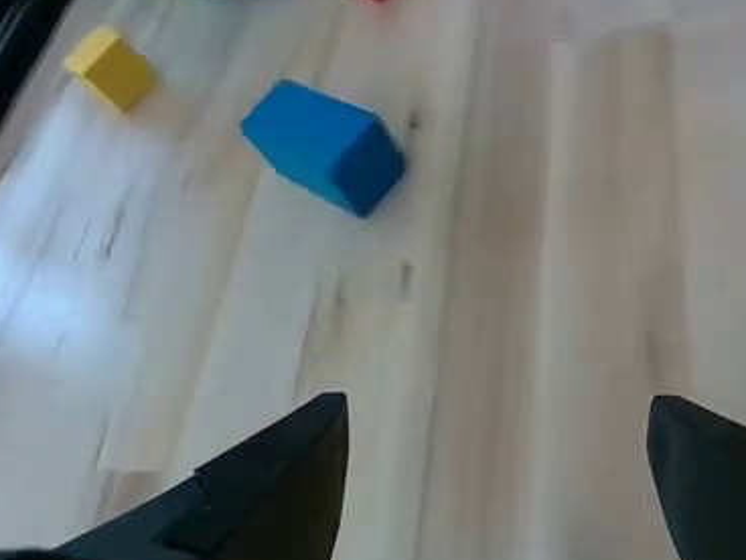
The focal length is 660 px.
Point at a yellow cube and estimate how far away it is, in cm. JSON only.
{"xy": [120, 76], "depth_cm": 35.3}
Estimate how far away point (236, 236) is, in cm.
28.1
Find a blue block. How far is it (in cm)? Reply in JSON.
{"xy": [323, 141], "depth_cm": 24.3}
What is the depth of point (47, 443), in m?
0.263
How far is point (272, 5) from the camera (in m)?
0.362
